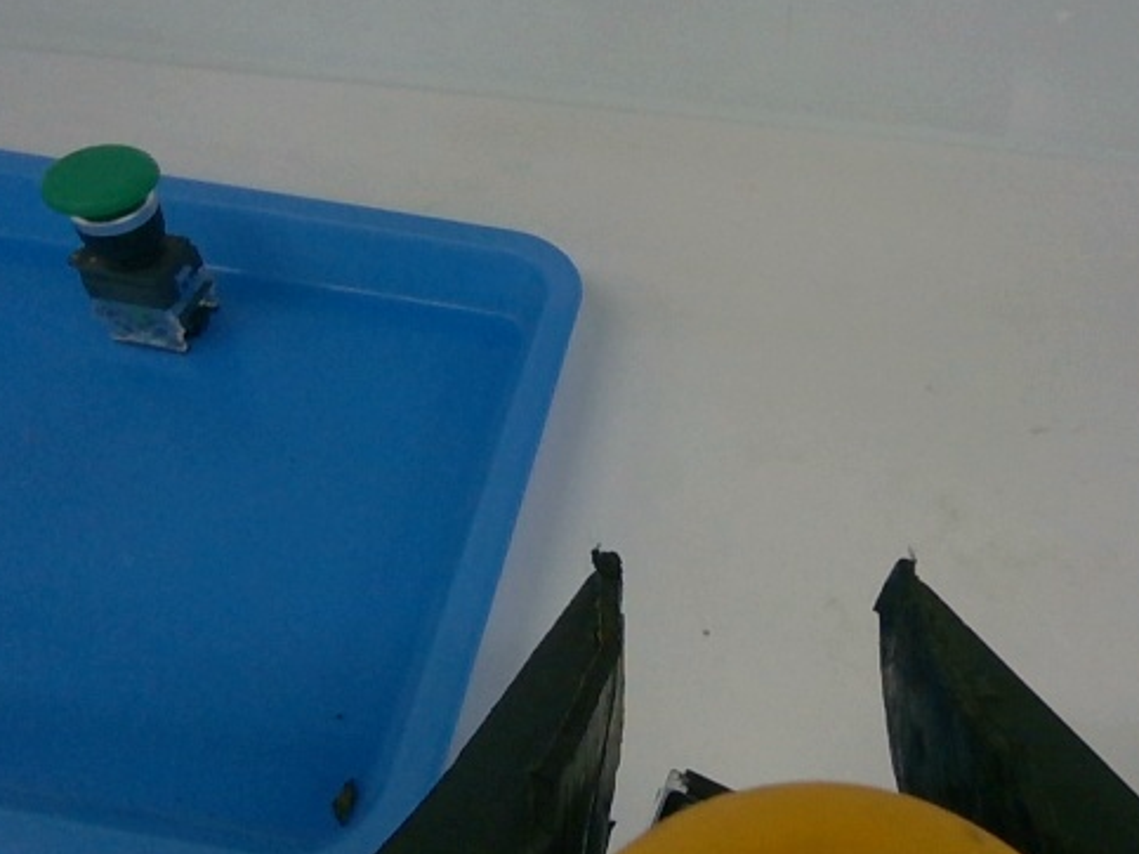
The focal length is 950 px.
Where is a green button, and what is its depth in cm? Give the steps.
Pixel: (104, 180)
Edges: (43, 182), (156, 182)
Apparent span = 156 - 43 = 113 px
Physical span ≈ 3.7 cm
Depth = focal length × physical span / apparent span = 950 × 3.7 / 113 = 31.1 cm
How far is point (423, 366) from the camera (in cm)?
37.7
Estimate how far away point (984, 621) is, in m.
0.32
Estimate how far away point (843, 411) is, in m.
0.38
